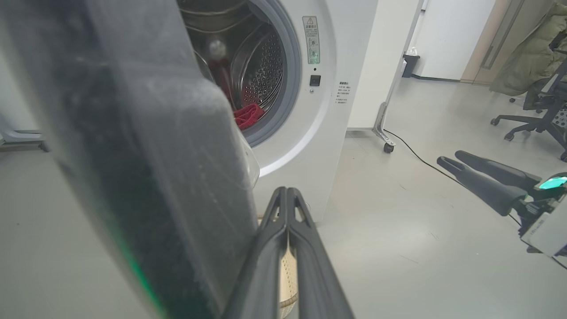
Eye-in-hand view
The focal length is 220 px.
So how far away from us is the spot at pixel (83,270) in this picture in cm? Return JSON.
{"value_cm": 42.8}
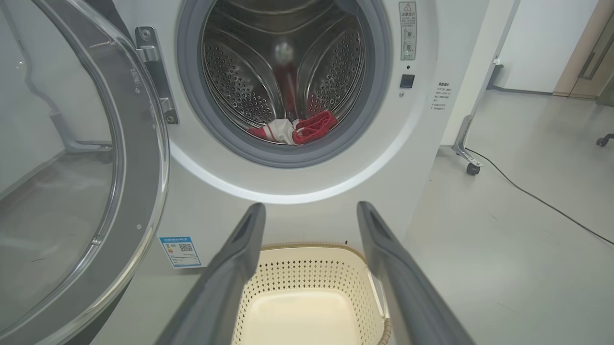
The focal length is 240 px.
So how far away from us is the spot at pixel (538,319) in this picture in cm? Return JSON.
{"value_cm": 59.8}
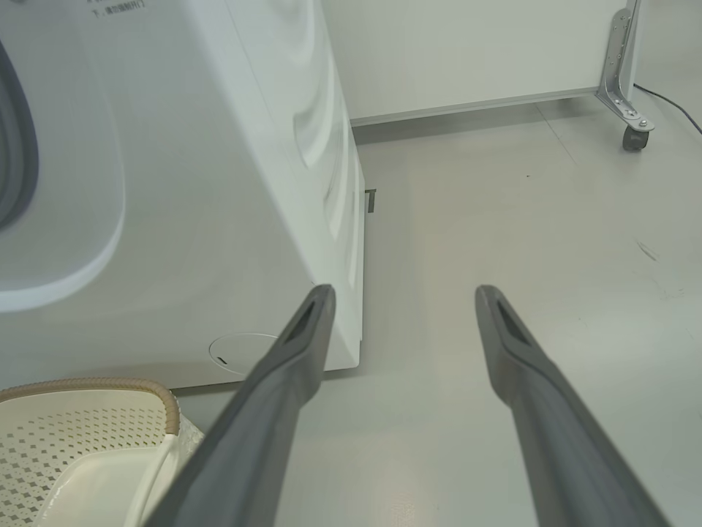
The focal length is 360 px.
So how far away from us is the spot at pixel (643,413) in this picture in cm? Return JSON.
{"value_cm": 32.9}
